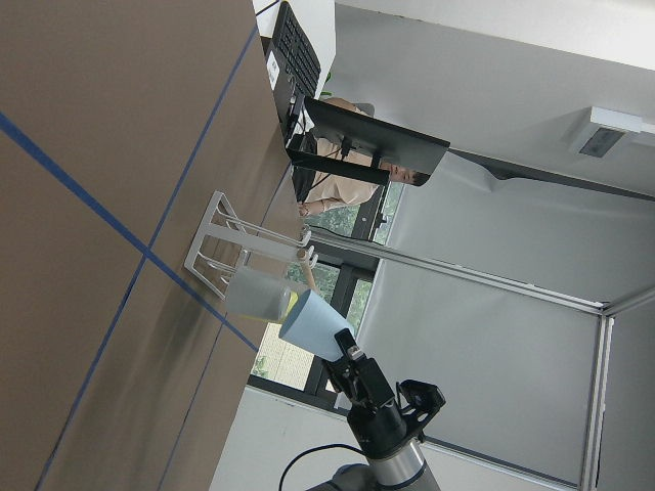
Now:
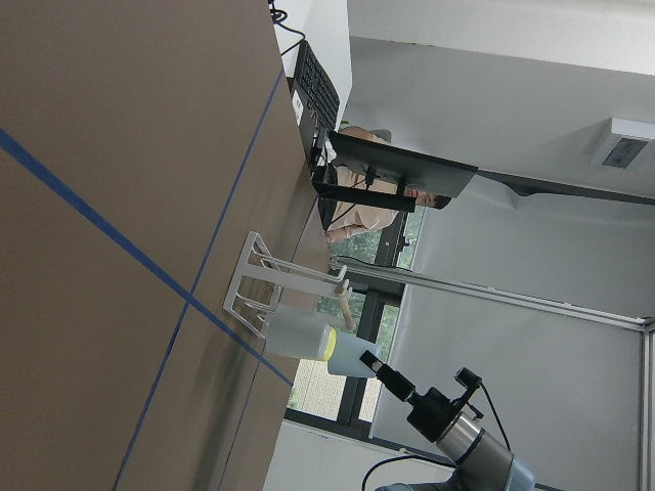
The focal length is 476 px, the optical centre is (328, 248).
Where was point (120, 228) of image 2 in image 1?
[71, 172]
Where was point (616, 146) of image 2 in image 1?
[594, 135]
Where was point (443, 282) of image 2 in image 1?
[412, 257]
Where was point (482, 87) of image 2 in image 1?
[467, 66]
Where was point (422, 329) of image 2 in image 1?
[392, 305]
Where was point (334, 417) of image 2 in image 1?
[301, 387]
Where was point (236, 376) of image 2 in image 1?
[197, 336]
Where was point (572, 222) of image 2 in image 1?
[546, 208]
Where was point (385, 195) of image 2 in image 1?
[359, 167]
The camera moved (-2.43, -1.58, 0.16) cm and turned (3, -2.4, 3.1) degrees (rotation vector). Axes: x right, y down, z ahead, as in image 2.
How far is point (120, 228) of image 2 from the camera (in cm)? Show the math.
Same point in image 1: (71, 172)
Lens distortion: small
With the camera's turn undone = (71, 172) rotated by (-3, 2.4, -3.1) degrees = (95, 212)
Parallax in x = 95 - 120 = -25 px
Pixels from centre = 95 - 328 = -233 px
Depth = (focal length * move right - pixels from centre * move ahead) / parallax = (476 * (-2.43) - (-233) * 0.16) / (-25) = (-1156.68 - (-37.28)) / (-25) = -1119.4 / (-25) = 44.8 cm
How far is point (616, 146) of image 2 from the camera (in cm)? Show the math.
Same point in image 1: (594, 135)
Lens distortion: small
With the camera's turn undone = (594, 135) rotated by (-3, 2.4, -3.1) degrees = (611, 144)
Parallax in x = 611 - 616 = -5 px, too small to triangulate
Estimated depth ~ 239.2 cm
